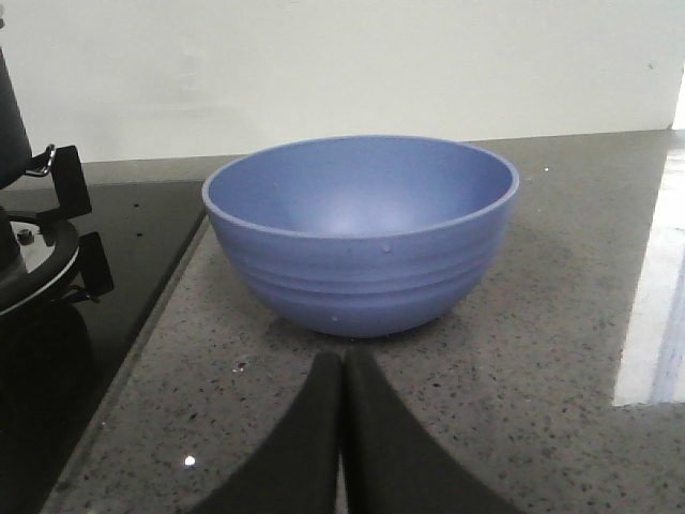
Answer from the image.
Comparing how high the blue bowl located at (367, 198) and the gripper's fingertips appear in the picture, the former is higher.
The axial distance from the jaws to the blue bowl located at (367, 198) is 225 millimeters.
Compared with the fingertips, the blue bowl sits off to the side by 16 millimeters right.
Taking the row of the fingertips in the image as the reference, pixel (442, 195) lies above it.
